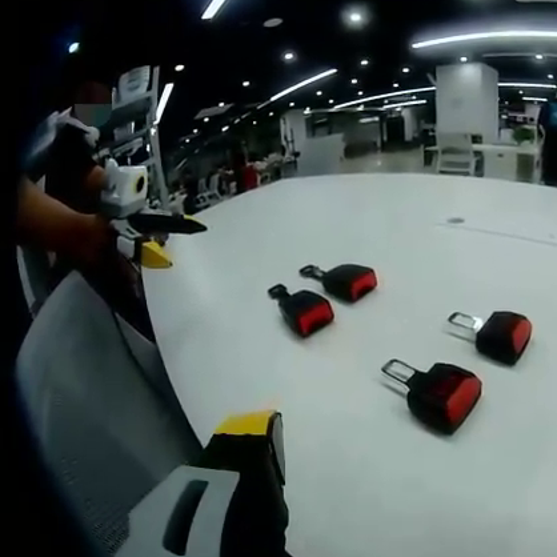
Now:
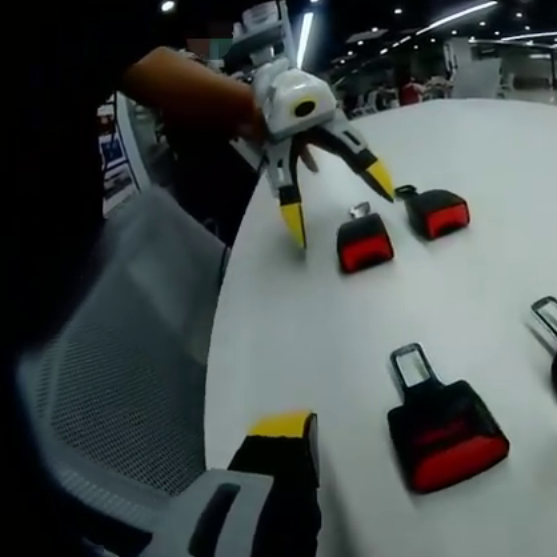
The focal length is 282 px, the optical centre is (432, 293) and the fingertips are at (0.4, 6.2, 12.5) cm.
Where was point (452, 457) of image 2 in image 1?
[458, 396]
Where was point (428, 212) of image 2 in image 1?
[349, 281]
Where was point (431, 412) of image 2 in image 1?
[431, 382]
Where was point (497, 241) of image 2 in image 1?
[401, 294]
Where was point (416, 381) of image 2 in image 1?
[409, 375]
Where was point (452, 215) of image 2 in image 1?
[366, 280]
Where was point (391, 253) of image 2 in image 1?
[332, 316]
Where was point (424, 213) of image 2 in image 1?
[346, 282]
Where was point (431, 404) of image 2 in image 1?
[429, 378]
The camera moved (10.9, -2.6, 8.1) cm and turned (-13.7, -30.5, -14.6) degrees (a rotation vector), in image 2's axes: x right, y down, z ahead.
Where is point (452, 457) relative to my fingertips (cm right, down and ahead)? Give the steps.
Same point in image 1: (458, 396)
Lens distortion: noticeable, but triangulation still works here
Corrected for the turn = (458, 396) rotated by (13.7, 30.5, 14.6) degrees = (601, 360)
Parallax in x = 601 - 452 = 149 px
Pixels from centre = 601 - 432 = 169 px
Depth = (focal length · move right - pixels from centre · move ahead) / parallax = (282 · 10.9 - 169 · 8.1) / 149 = (3073.8 - 1368.9) / 149 = 1704.9 / 149 = 11.4 cm
Right of the camera ≈ 0.9 cm
Down from the camera ≈ 7.5 cm
Offset = (right, down, depth) - fingertips = (0.9, 7.5, 11.4) - (0.4, 6.2, 12.5) = (0.5, 1.3, -1.1) cm
Between the fingers? maybe
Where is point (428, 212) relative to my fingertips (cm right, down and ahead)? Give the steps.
Same point in image 1: (349, 281)
Lens distortion: small
Corrected for the turn = (349, 281) rotated by (13.7, 30.5, 14.6) degrees = (517, 209)
Parallax in x = 517 - 428 = 89 px
Pixels from centre = 517 - 432 = 85 px
Depth = (focal length · move right - pixels from centre · move ahead) / parallax = (282 · 10.9 - 85 · 8.1) / 89 = (3073.8 - 688.5) / 89 = 2385.3 / 89 = 26.8 cm
Right of the camera ≈ -0.4 cm
Down from the camera ≈ -7.9 cm
Offset = (right, down, depth) - fingertips = (-0.4, -7.9, 26.8) - (0.4, 6.2, 12.5) = (-0.8, -14.1, 14.3) cm
Between the fingers? no
